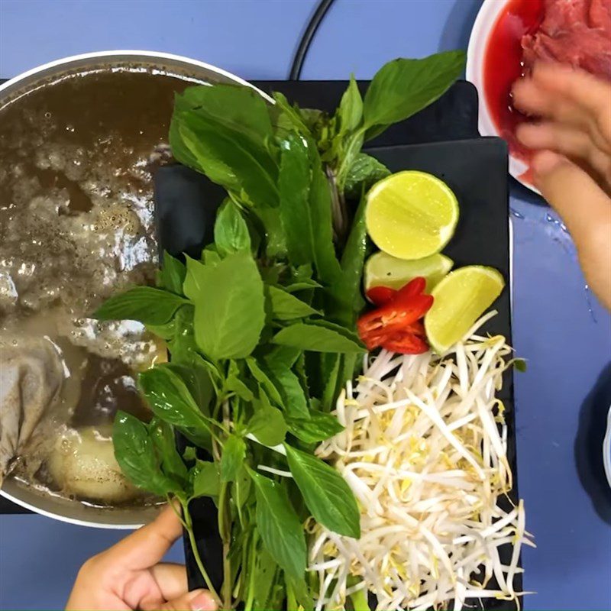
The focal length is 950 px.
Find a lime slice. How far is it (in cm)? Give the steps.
Location: (411, 214)
Edge pixels: (365, 217), (457, 212)
Size in pixels = sqrt((457 - 365)**2 + (217 - 212)**2) = 92 px
Real size ~ 4.9 cm
Depth = focal length * real size / size in pixels = 950 * 4.9 / 92 = 50.6 cm
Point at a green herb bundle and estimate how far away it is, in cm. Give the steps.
Location: (266, 323)
Edge pixels: (221, 602), (305, 109)
Size in pixels = sqrt((305 - 221)**2 + (602 - 109)**2) = 500 px
Real size ~ 23.5 cm
Depth = focal length * real size / size in pixels = 950 * 23.5 / 500 = 44.6 cm
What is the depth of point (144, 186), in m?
0.555
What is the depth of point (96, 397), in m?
0.565
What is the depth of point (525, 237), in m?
0.601
